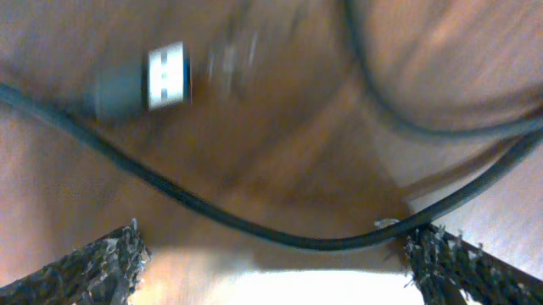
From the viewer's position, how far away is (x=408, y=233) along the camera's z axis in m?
0.095

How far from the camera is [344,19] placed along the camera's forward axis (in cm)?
8.4

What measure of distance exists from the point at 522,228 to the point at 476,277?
0.049 m

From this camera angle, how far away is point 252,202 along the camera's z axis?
9.5 cm

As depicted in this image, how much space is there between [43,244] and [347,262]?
0.111 metres

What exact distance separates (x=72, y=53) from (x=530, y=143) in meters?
0.152

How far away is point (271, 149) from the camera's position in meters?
0.092

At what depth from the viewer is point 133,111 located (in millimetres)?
88

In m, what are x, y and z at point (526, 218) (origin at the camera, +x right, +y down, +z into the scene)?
(0.089, 0.023, 0.094)

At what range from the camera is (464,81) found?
8.7 cm

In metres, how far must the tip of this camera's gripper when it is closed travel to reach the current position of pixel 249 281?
0.016

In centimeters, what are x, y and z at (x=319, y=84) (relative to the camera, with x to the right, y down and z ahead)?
(1.6, -2.1, 8.8)

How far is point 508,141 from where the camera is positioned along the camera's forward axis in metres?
0.090

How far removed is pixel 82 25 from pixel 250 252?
3.68 inches

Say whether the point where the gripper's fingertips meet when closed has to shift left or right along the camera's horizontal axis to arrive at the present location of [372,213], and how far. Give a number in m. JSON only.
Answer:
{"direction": "right", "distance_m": 0.036}

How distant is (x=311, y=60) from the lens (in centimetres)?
8.7

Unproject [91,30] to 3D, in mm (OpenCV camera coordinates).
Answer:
(-57, -38, 87)

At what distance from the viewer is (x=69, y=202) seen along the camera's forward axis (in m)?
0.097

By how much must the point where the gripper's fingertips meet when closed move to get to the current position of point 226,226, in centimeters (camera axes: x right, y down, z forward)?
(-1.5, -0.8, 0.2)

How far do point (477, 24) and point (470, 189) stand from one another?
0.053 meters
